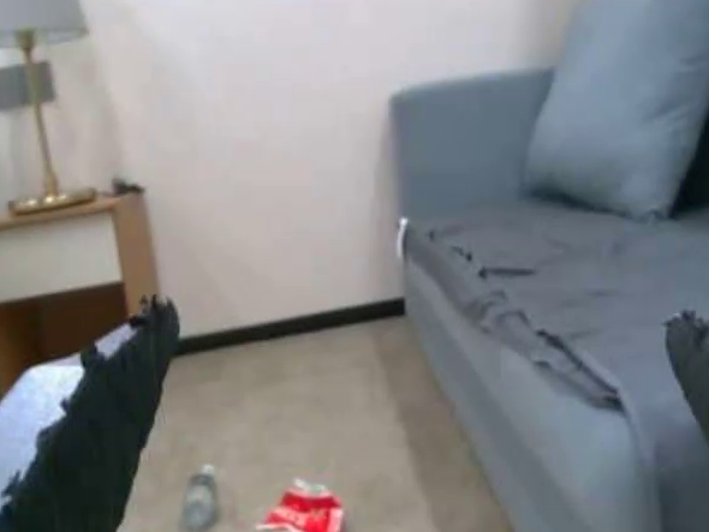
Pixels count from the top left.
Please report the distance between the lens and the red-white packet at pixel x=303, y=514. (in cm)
104.8 centimetres from the camera.
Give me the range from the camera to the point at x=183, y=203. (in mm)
It's about 1955 millimetres away.
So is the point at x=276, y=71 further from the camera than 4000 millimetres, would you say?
no
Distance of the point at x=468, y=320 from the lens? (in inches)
I'd say 39.3 inches.
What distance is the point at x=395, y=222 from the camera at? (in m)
2.028 metres or so.
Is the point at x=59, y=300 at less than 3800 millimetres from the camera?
yes
